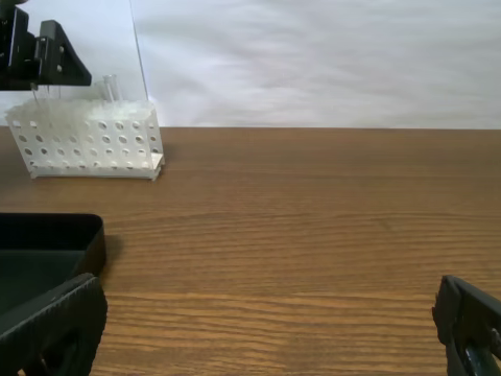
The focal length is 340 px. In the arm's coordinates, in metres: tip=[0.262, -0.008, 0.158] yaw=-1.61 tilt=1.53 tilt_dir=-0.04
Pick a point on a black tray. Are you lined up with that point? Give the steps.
Black tray: at (9, 255)
Where the gripper would land if it went straight down: below the picture
Offset right in the picture: about -0.266 m
Offset up in the picture: about 0.188 m
Picture right, in the arm's axes = (cos(yaw), sin(yaw)) = (cos(-1.61), sin(-1.61)) = (-0.039, -0.999)
Picture up, in the arm's axes = (-sin(yaw), cos(yaw)) = (0.999, -0.039)
Move = offset right * picture right + offset up * picture up = -0.266 * (-0.039, -0.999) + 0.188 * (0.999, -0.039) = (0.198, 0.258) m
Goal = tip + move = (0.262, -0.008) + (0.198, 0.258) = (0.460, 0.250) m
Length of the move = sqrt(0.198^2 + 0.258^2) = 0.325 m
Lined up (within 0.02 m)? 0.325 >= 0.02, so no
